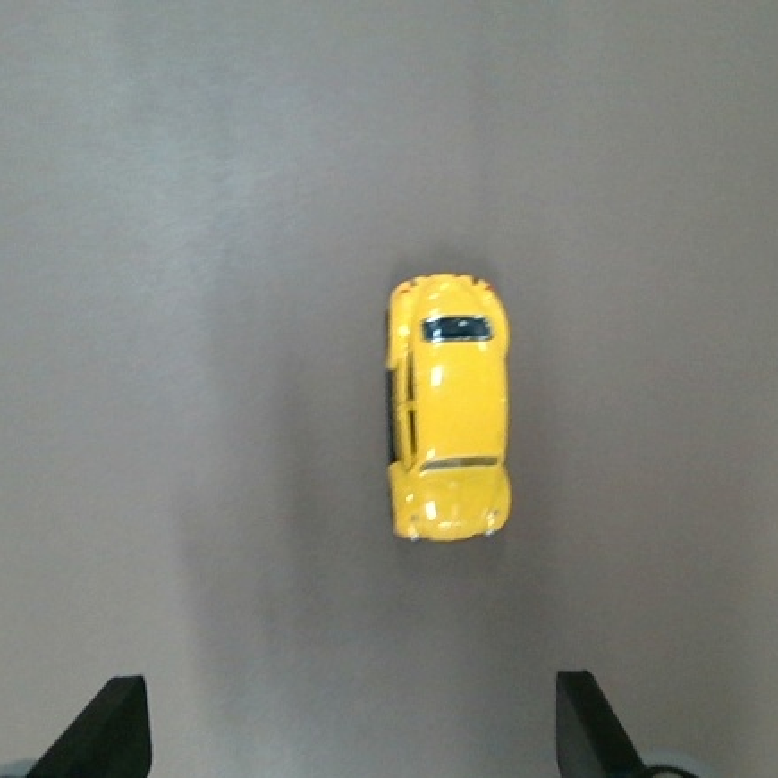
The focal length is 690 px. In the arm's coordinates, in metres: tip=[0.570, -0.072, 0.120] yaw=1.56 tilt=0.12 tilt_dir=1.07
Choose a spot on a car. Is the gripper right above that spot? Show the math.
Car: at (448, 406)
Spot straight below the gripper: (338, 518)
Gap right in the picture ≈ 0.041 m
Gap up in the picture ≈ 0.051 m
Picture right, in the arm's axes = (cos(yaw), sin(yaw)) = (cos(1.56), sin(1.56)) = (0.011, 1.000)
Picture up, in the arm's axes = (-sin(yaw), cos(yaw)) = (-1.000, 0.011)
Move = gap right × picture right + gap up × picture up = 0.041 × (0.011, 1.000) + 0.051 × (-1.000, 0.011) = (-0.051, 0.042) m
Target = tip + move = (0.570, -0.072) + (-0.051, 0.042) = (0.519, -0.030) m
Distance to move = √((-0.051)² + 0.042²) = 0.066 m
Lined up (within 0.02 m)? 0.066 ≥ 0.02, so no
